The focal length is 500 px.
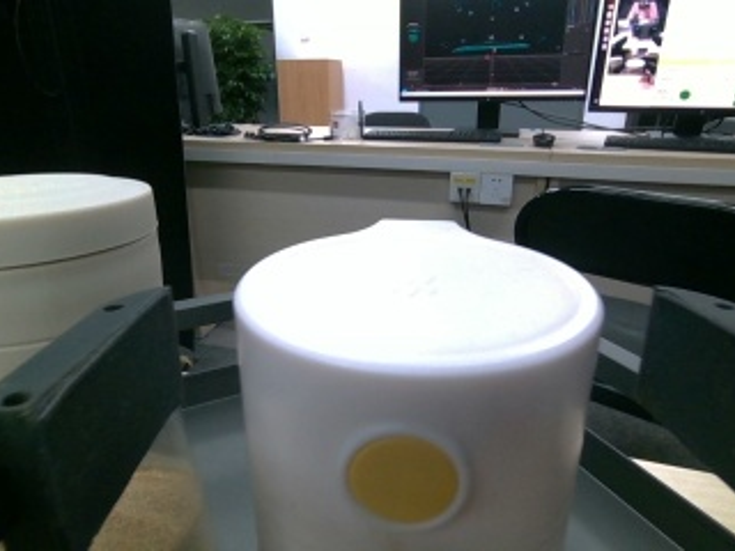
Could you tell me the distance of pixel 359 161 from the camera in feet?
4.875

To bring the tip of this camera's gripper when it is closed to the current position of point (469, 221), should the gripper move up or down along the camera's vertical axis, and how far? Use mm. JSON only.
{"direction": "up", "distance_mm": 165}

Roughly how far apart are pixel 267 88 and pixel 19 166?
102.38 inches

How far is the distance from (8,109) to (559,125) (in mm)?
1676

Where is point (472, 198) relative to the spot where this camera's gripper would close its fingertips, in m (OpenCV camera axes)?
(0.293, -0.228, 1.333)

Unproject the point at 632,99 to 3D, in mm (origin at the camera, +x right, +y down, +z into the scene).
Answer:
(788, -523, 1483)

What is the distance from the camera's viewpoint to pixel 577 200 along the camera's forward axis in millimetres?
846

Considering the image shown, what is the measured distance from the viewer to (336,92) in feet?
11.927

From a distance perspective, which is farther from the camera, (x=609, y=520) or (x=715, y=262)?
(x=715, y=262)

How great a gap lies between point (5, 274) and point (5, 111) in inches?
59.18

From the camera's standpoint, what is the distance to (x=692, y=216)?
2.425 ft

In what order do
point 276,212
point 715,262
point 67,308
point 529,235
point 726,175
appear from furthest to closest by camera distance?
1. point 276,212
2. point 726,175
3. point 529,235
4. point 715,262
5. point 67,308

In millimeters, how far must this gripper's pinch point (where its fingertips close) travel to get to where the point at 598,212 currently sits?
821

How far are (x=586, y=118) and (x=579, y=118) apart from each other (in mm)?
23

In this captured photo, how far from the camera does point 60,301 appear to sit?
0.128 meters

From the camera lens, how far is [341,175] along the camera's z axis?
1.529 m

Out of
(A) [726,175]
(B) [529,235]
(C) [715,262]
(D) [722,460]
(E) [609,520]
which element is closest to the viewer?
(D) [722,460]

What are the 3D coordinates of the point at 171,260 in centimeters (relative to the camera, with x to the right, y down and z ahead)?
(-56.8, -4.3, 144.0)

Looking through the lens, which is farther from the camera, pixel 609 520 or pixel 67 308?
pixel 609 520

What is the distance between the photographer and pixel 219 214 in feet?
5.534

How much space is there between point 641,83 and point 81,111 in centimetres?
157.9

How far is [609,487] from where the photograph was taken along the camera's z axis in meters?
0.243

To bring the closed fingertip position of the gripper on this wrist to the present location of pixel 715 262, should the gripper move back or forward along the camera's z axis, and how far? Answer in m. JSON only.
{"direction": "forward", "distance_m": 0.627}

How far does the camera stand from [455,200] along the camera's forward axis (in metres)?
1.458

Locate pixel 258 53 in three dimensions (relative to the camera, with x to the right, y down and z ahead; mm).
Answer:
(-769, -1561, 3506)

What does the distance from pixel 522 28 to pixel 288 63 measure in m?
2.429

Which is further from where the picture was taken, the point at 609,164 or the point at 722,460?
the point at 609,164
